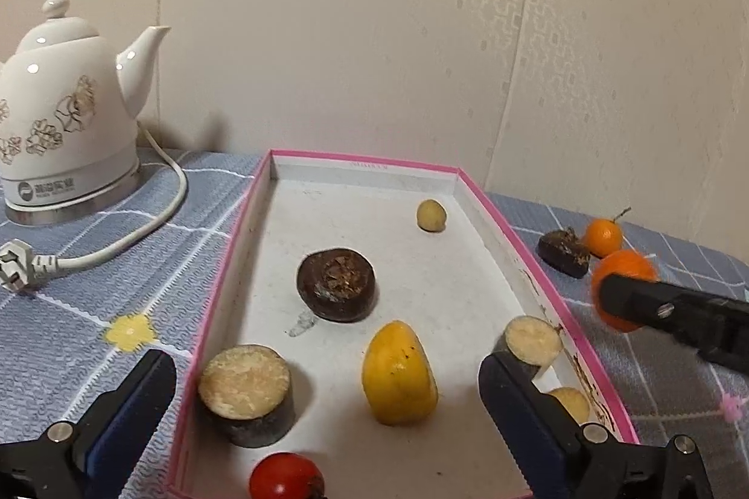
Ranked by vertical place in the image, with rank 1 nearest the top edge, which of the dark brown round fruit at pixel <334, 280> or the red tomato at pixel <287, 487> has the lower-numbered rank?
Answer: The dark brown round fruit.
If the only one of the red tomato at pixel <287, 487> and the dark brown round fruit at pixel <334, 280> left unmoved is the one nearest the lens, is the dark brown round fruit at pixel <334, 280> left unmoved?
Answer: No.
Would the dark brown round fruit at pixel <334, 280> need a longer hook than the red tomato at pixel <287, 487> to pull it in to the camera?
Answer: Yes.
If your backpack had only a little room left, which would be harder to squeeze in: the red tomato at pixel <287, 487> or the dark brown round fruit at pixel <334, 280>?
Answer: The dark brown round fruit.
